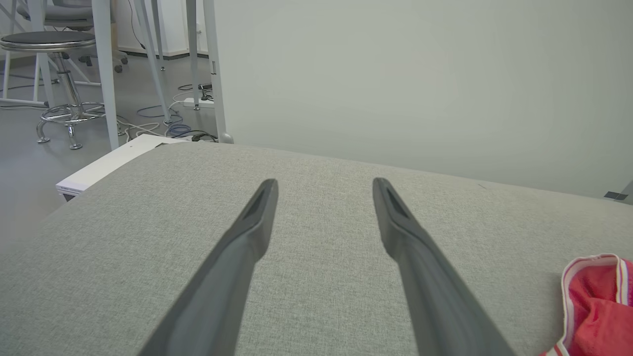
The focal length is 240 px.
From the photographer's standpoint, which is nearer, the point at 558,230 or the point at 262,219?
the point at 262,219

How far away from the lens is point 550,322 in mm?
220

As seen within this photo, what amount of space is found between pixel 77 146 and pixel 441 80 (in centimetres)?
144.1

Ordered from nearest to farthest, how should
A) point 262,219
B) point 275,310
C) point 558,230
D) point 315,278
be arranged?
point 262,219
point 275,310
point 315,278
point 558,230

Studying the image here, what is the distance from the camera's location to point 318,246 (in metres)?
0.271

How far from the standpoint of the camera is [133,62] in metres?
2.404

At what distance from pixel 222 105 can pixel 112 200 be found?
45.8 centimetres

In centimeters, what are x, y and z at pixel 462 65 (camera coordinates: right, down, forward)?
(33.2, -23.9, 53.8)

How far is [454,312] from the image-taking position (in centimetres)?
5.4

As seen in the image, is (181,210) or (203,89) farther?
(203,89)

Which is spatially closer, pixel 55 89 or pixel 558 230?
pixel 558 230

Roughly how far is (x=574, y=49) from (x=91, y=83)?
2489 millimetres

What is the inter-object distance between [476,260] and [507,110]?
477mm

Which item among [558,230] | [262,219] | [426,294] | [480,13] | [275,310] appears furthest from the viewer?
[480,13]

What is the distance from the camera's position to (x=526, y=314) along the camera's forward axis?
22.5cm

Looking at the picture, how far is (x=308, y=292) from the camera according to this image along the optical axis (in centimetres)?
22.7

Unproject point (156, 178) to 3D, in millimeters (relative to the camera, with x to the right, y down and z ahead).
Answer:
(-240, 13, 359)

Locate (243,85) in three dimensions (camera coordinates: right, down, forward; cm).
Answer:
(-19.8, -23.4, 66.1)

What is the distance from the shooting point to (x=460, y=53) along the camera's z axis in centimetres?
52.6

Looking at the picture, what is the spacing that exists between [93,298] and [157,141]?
74.5 centimetres

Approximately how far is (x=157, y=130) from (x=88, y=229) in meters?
1.151

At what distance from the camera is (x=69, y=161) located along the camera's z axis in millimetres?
944

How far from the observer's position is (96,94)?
1.574 meters
